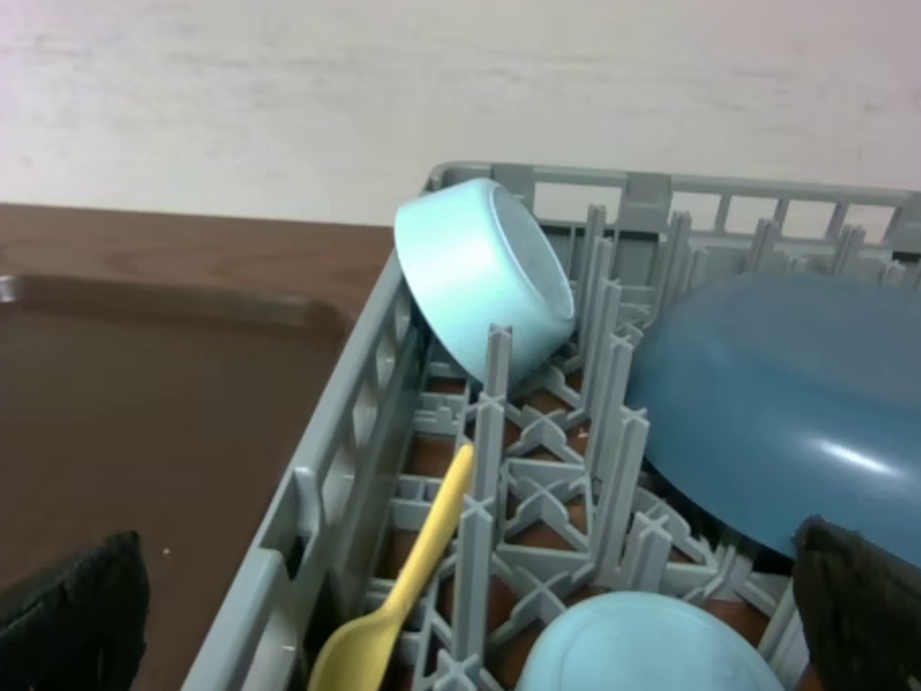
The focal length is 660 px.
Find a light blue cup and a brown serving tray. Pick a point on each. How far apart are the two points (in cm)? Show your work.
Light blue cup: at (637, 655), depth ≈ 14.2 cm
Brown serving tray: at (53, 411), depth ≈ 37.2 cm
Difference across the image ≈ 27.0 cm
Depth difference = 37.2 - 14.2 = 23.0 cm
Total distance = √(difference across the image² + depth difference²) = √(27.0² + 23.0²) = 35.5 cm
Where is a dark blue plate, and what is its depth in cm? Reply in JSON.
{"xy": [863, 407], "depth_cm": 23.2}
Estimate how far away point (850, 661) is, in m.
0.077
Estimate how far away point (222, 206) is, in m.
0.626
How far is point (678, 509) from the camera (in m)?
0.301
